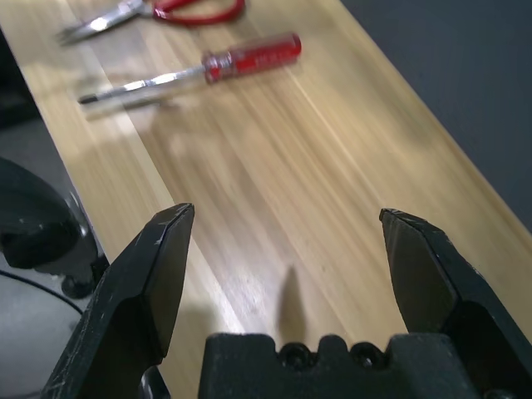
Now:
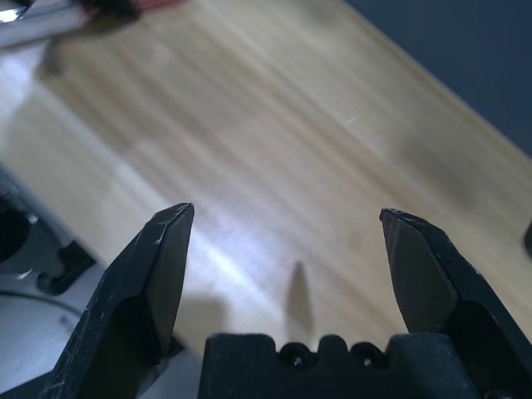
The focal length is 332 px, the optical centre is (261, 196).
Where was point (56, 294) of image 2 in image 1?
[76, 298]
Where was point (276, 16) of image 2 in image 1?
[373, 122]
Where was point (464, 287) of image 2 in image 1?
on the gripper
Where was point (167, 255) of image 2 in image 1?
on the gripper
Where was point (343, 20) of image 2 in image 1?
[440, 141]
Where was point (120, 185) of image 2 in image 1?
hidden
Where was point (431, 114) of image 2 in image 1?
[517, 264]
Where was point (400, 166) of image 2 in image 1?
hidden
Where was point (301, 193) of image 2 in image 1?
[358, 315]
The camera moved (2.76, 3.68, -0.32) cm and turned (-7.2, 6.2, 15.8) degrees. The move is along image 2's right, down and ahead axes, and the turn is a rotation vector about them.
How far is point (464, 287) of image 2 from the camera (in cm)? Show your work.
Same point in image 1: it moves with the camera, so can't triangulate
Depth by eye ~ 7.9 cm
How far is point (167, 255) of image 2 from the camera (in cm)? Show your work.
Same point in image 1: it moves with the camera, so can't triangulate
Depth by eye ~ 10.4 cm
